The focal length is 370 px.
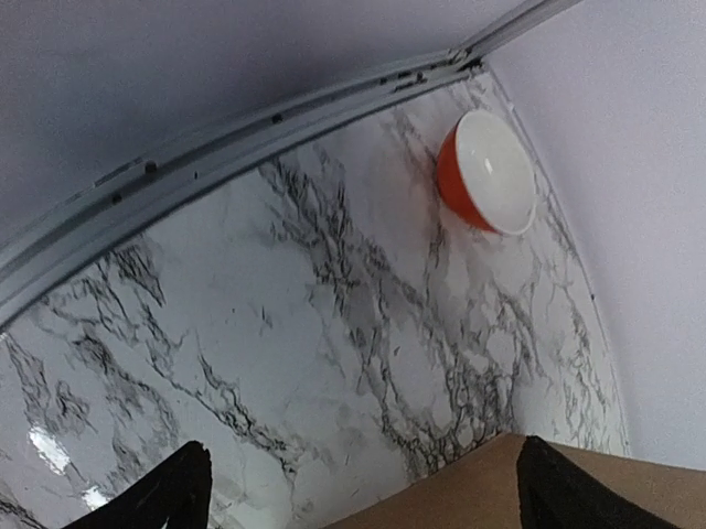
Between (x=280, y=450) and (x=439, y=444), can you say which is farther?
(x=439, y=444)

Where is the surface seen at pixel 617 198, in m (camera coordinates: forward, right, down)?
(0.440, 0.369, -0.105)

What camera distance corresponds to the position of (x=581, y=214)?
1.622ft

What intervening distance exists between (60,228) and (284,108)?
196 mm

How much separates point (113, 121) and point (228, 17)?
0.085 m

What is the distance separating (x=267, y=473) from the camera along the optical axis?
21.7cm

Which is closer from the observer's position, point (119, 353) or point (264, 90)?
point (119, 353)

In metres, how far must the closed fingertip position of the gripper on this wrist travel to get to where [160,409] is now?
0.156

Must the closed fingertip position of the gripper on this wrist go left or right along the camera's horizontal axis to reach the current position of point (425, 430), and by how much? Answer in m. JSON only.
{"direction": "right", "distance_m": 0.054}

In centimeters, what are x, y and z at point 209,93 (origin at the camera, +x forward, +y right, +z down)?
(20.7, -9.7, -11.5)

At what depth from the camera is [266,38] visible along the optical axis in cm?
18.4

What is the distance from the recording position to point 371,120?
1.003 ft

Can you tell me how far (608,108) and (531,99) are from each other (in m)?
0.113

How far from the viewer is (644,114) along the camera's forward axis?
1.146ft

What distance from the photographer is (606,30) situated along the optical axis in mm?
323

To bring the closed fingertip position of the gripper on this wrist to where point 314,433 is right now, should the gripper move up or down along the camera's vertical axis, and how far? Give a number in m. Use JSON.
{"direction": "down", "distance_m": 0.059}

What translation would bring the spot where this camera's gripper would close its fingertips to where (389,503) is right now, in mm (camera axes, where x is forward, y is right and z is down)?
(162, 23, 129)

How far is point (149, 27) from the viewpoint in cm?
11.5

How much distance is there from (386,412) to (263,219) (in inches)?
6.72

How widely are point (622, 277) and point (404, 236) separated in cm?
42.4

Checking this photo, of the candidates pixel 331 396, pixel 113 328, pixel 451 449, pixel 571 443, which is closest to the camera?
pixel 113 328

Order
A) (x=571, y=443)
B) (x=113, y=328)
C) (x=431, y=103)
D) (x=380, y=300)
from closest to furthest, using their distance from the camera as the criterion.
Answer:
1. (x=113, y=328)
2. (x=380, y=300)
3. (x=431, y=103)
4. (x=571, y=443)

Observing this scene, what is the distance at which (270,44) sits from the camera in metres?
0.195

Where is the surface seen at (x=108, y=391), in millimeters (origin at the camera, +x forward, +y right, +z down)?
(174, -145, 69)

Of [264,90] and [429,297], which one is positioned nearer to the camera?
[264,90]

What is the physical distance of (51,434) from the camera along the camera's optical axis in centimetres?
14.9

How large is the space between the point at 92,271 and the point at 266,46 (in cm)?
17.0
